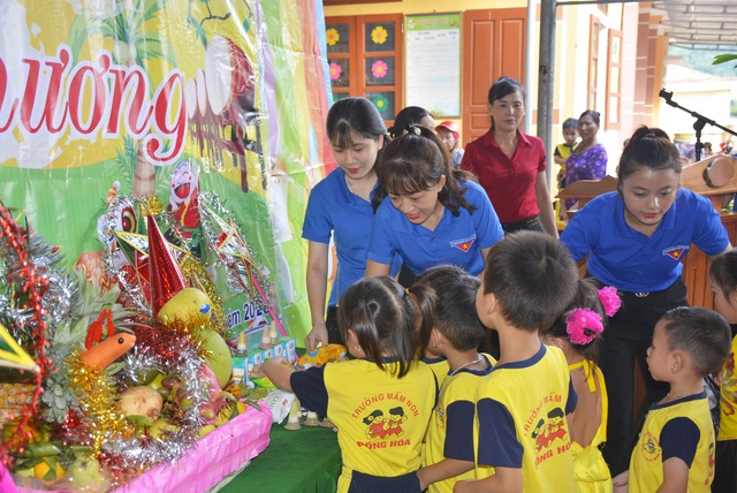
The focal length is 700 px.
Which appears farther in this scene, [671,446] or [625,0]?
[625,0]

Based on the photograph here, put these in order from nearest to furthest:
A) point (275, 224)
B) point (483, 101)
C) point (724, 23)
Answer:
1. point (275, 224)
2. point (483, 101)
3. point (724, 23)

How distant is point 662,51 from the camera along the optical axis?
1678cm

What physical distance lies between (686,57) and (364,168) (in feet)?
77.5

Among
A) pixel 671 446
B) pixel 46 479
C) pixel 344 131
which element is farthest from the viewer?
pixel 344 131

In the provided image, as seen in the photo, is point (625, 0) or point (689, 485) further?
point (625, 0)

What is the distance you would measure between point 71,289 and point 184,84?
979 mm

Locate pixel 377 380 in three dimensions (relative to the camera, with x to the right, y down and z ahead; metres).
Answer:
(0.02, 0.31, 1.62)

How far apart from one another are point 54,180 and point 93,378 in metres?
0.68

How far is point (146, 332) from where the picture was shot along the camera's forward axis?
63.4 inches

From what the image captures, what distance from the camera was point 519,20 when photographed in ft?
23.9

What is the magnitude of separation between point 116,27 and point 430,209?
1.03 metres

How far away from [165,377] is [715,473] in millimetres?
1706

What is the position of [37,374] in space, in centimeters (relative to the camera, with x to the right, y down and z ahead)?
(-42, 16, 88)

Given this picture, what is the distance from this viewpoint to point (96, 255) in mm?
1913

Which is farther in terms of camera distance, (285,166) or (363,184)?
(285,166)

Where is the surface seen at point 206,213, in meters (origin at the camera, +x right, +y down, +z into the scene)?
(-0.54, -0.11, 2.32)

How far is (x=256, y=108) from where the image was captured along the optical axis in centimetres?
268

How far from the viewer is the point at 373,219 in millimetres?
2289

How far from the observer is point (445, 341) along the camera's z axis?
5.71ft

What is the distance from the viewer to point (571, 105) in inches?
321

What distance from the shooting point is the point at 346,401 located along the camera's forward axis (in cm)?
163

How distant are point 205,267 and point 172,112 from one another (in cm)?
51
